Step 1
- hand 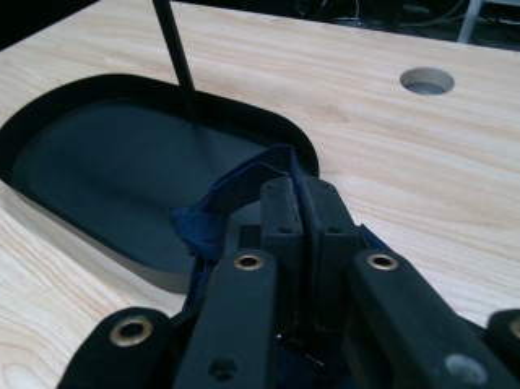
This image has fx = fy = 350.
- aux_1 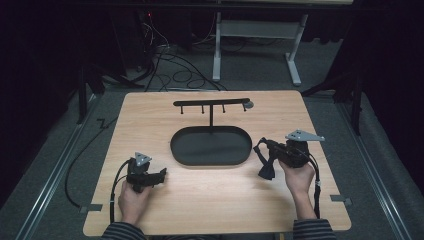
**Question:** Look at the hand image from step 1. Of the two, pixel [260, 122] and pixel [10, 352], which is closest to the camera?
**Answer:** pixel [10, 352]

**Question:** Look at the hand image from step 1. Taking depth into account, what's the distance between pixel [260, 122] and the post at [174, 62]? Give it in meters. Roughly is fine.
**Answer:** 0.08

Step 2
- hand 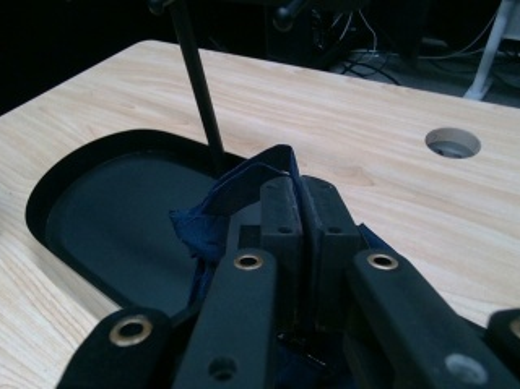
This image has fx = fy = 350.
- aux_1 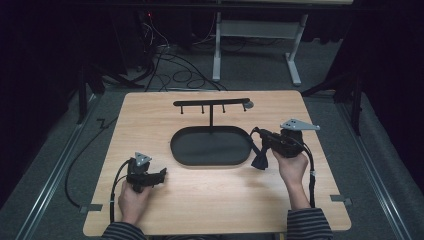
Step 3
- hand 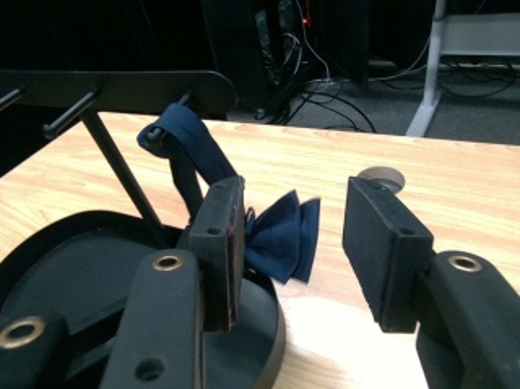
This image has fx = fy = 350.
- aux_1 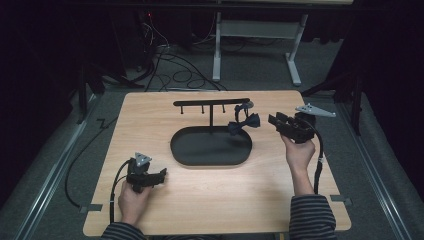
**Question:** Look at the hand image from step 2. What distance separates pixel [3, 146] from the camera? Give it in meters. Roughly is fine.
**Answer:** 0.44

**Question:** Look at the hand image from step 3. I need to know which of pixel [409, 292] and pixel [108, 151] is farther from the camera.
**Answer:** pixel [108, 151]

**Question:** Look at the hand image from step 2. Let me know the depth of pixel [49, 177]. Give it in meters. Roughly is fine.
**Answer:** 0.34

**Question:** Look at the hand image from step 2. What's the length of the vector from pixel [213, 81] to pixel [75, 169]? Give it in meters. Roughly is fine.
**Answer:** 0.22

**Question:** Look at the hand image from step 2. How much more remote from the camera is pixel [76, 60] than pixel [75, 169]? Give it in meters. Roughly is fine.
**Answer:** 0.82

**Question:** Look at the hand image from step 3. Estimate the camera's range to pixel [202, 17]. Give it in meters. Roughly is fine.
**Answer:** 1.16

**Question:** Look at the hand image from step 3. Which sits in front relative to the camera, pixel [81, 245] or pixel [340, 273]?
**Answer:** pixel [340, 273]

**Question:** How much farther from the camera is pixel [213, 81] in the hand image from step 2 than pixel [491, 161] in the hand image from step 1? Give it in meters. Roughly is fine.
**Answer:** 0.23

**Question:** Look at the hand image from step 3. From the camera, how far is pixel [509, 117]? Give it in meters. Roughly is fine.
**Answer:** 1.36

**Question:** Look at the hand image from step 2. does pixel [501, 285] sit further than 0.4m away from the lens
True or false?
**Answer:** false

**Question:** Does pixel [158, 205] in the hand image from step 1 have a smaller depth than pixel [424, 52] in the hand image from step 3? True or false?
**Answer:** true

